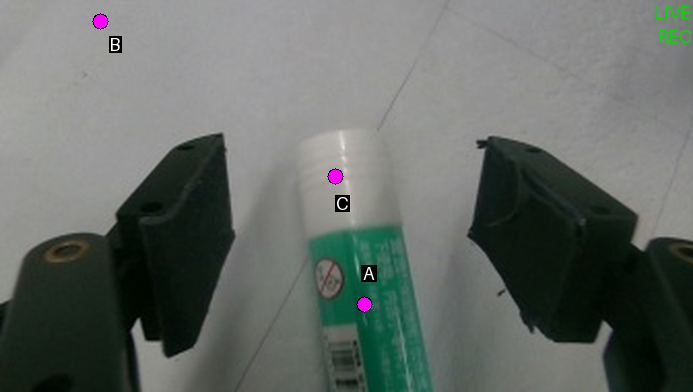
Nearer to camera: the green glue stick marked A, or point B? green glue stick marked A
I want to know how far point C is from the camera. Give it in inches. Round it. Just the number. 4
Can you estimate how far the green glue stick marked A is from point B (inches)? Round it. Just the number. 5
